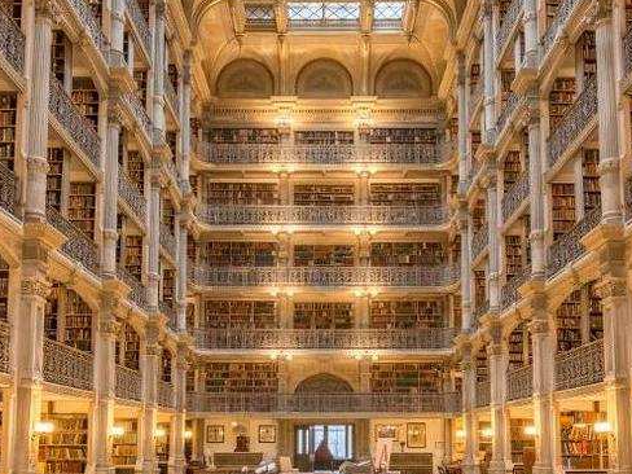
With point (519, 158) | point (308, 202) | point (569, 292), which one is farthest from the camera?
point (308, 202)

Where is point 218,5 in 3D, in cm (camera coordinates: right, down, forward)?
(-290, -685, 2762)

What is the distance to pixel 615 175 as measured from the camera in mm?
12648

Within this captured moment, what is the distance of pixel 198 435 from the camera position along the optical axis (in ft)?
91.2

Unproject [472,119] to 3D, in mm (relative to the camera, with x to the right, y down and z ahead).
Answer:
(4222, -3165, 24993)

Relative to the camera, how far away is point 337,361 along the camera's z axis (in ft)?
94.8

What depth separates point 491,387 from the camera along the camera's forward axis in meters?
20.7

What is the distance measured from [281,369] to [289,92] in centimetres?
915

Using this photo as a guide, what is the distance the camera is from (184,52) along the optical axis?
2657 centimetres

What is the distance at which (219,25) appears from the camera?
28.8 meters

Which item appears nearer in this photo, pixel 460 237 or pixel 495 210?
pixel 495 210

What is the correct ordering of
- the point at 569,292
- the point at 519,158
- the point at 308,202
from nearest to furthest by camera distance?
the point at 569,292 < the point at 519,158 < the point at 308,202

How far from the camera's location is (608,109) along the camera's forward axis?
1300cm

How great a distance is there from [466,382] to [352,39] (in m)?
12.0

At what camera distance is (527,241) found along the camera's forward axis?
1881 cm

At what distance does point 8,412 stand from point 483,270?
15.1 meters

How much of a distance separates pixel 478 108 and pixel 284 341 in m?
9.05

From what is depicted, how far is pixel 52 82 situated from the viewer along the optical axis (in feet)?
46.7

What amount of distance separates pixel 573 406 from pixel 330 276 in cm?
1297

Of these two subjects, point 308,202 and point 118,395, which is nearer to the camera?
point 118,395

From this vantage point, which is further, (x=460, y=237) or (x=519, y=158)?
(x=460, y=237)

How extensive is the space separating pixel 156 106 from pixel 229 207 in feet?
24.5

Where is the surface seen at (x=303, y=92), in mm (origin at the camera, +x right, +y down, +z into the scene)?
(-409, -4803, 30862)
